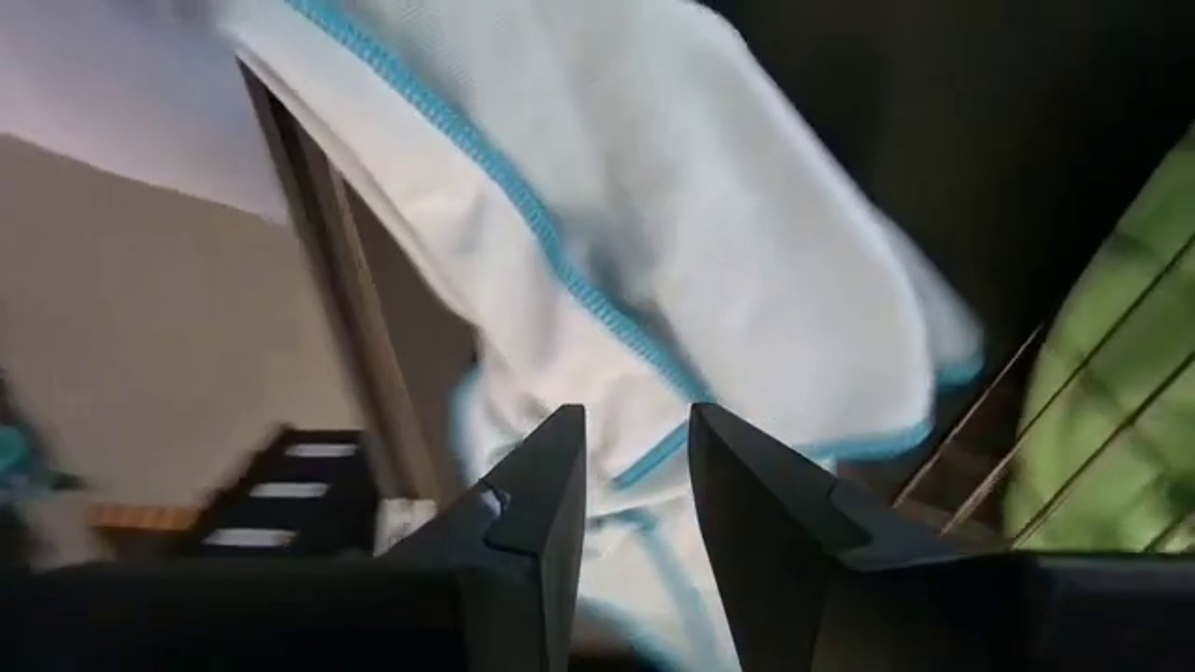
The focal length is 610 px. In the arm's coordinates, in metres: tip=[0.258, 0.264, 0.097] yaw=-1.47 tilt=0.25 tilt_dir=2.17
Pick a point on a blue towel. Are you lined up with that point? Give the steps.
Blue towel: pixel (682, 243)
Going straight down, the gripper lands at: (691, 281)
Gap right in the picture ≈ -0.003 m
Gap up in the picture ≈ 0.011 m
Picture right, in the arm's axes = (cos(yaw), sin(yaw)) = (cos(-1.47), sin(-1.47)) = (0.101, -0.995)
Picture up, in the arm's axes = (-sin(yaw), cos(yaw)) = (0.995, 0.101)
Move = gap right * picture right + gap up * picture up = -0.003 * (0.101, -0.995) + 0.011 * (0.995, 0.101) = (0.011, 0.004) m
New position = tip + move = (0.258, 0.264) + (0.011, 0.004) = (0.269, 0.268) m
Distance to move = sqrt(0.011^2 + 0.004^2) = 0.012 m
Lined up (within 0.02 m)? 0.012 < 0.02, so yes
